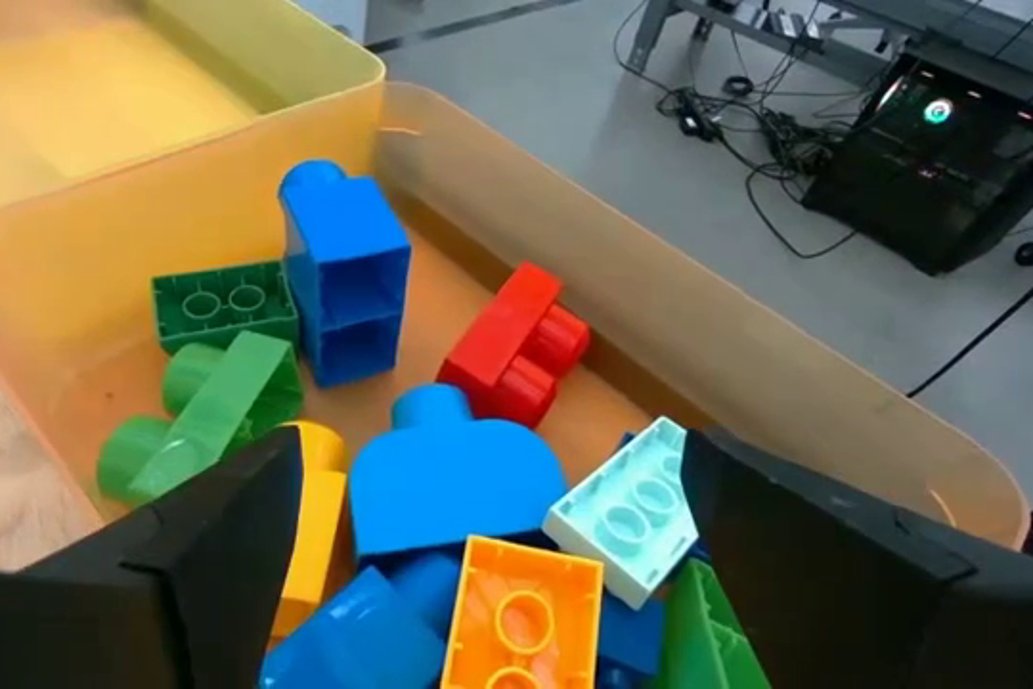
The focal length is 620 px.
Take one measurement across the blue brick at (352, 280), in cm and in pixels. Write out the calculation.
True size ≈ 7.8 cm
Endpoints: (329, 163), (371, 374)
Apparent size = sqrt((371 - 329)^2 + (374 - 163)^2) = 215 px
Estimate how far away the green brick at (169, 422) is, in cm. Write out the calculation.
True size ≈ 6.6 cm
Endpoints: (98, 464), (294, 350)
Apparent size = sqrt((294 - 98)^2 + (464 - 350)^2) = 227 px
Distance from the camera = focal length * true size / apparent size = 620 * 6.6 / 227 = 18.0 cm
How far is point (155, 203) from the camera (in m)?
0.21
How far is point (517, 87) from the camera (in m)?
2.23
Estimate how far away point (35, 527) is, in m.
0.19
